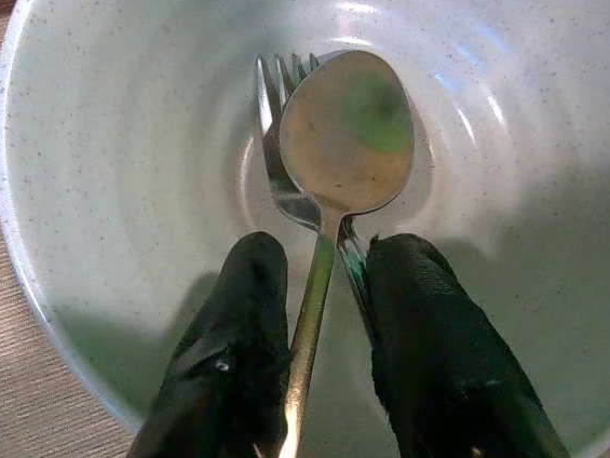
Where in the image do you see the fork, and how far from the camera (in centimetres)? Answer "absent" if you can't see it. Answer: (270, 129), 13 cm
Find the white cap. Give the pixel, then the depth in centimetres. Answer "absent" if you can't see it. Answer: absent
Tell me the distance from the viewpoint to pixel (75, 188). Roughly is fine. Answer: Roughly 9 cm.
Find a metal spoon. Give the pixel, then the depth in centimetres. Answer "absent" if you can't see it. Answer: (346, 133), 13 cm
